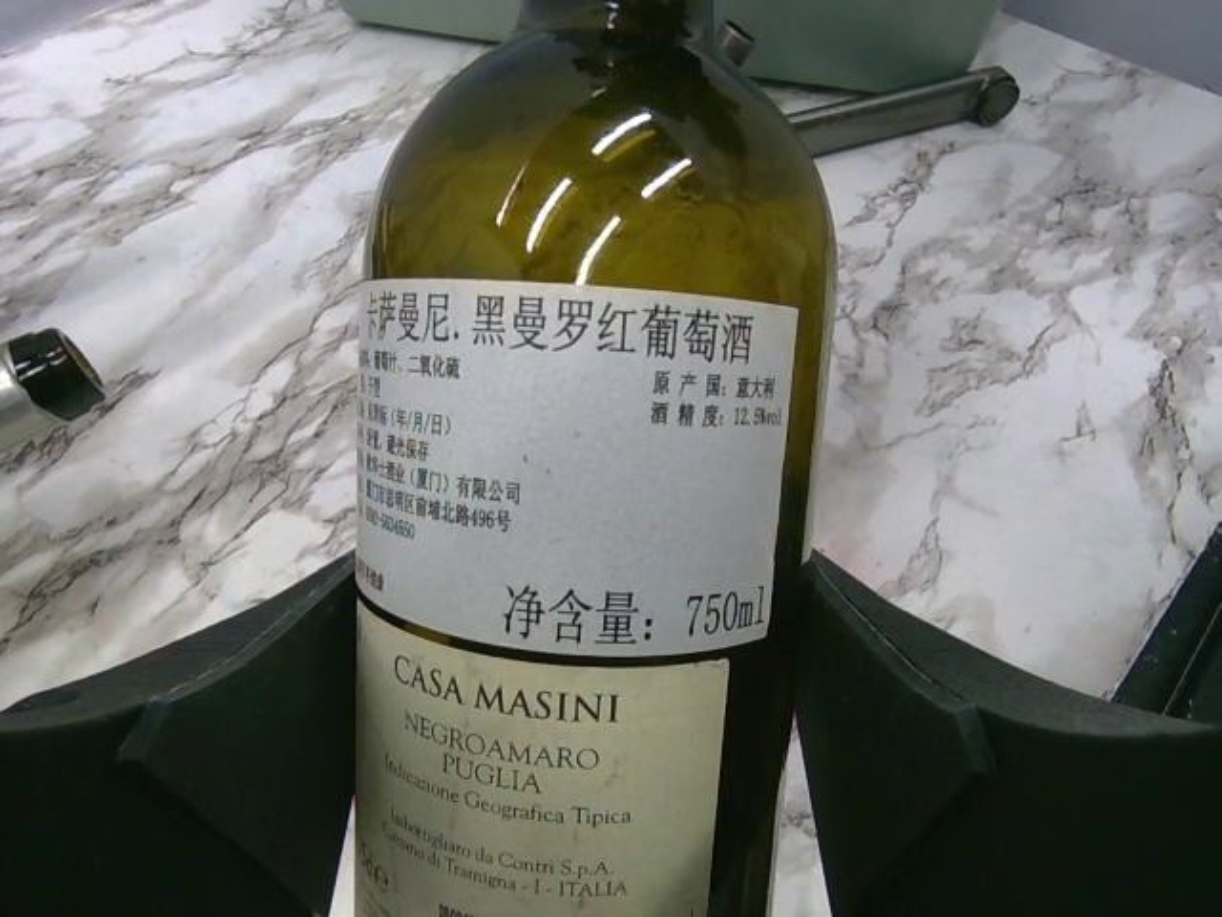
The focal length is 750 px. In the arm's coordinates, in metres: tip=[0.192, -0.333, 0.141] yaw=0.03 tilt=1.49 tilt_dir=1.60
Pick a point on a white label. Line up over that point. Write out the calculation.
White label: pixel (575, 444)
Spot straight below the gripper: (583, 562)
Error right in the image ≈ 0.002 m
Error up in the image ≈ -0.016 m (measured parallel to the ground, though from here the point appears above the landing spot)
Image right, in the arm's axes = (cos(yaw), sin(yaw)) = (cos(0.03), sin(0.03)) = (1.000, 0.030)
Image up, in the arm's axes = (-sin(yaw), cos(yaw)) = (-0.030, 1.000)
Move = error right · image right + error up · image up = 0.002 · (1.000, 0.030) + (-0.016) · (-0.030, 1.000) = (0.002, -0.016) m
New position = tip + move = (0.192, -0.333) + (0.002, -0.016) = (0.194, -0.349) m
Length of the move = √(0.002² + (-0.016)²) = 0.016 m
Already lined up (within 0.02 m)? 0.016 < 0.02, so yes
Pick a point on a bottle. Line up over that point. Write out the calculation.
Bottle: pixel (596, 295)
Spot straight below the gripper: (583, 562)
Error right in the image ≈ 0.004 m
Error up in the image ≈ -0.003 m
Image right, in the arm's axes = (cos(yaw), sin(yaw)) = (cos(0.03), sin(0.03)) = (1.000, 0.030)
Image up, in the arm's axes = (-sin(yaw), cos(yaw)) = (-0.030, 1.000)
Move = error right · image right + error up · image up = 0.004 · (1.000, 0.030) + (-0.003) · (-0.030, 1.000) = (0.004, -0.003) m
New position = tip + move = (0.192, -0.333) + (0.004, -0.003) = (0.196, -0.336) m
Length of the move = √(0.004² + (-0.003)²) = 0.005 m
Already lined up (within 0.02 m)? 0.005 < 0.02, so yes
